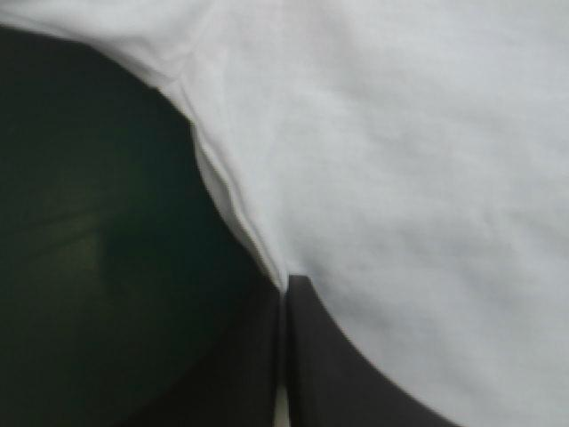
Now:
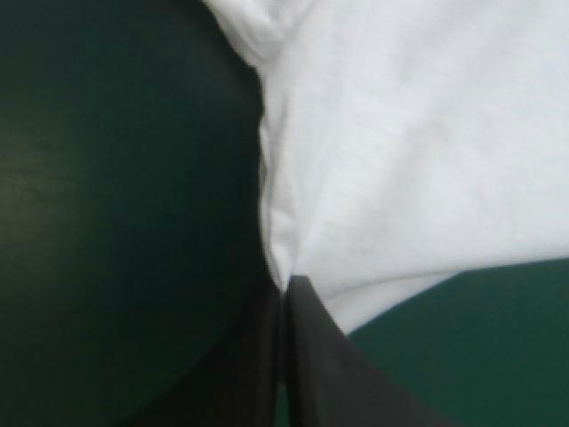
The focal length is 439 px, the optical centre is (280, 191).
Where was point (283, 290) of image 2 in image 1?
on the gripper
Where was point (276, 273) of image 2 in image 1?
moved
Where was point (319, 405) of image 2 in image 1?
on the gripper
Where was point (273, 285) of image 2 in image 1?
on the gripper
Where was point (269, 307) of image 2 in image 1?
on the gripper
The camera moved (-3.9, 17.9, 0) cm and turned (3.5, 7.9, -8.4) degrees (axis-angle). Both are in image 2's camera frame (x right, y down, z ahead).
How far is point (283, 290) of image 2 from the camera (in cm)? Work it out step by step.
In image 1: it moves with the camera, so can't triangulate
Depth by eye ≈ 10.6 cm
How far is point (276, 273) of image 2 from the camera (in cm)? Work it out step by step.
In image 1: it moved, so can't triangulate
Depth by eye ≈ 11.6 cm
